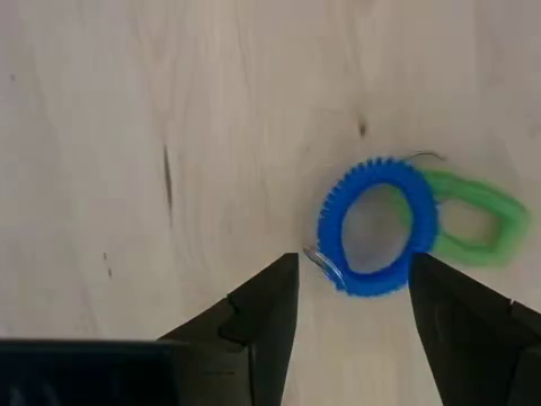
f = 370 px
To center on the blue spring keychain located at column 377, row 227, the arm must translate right.
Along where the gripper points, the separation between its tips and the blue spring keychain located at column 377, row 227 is 0.05 meters.
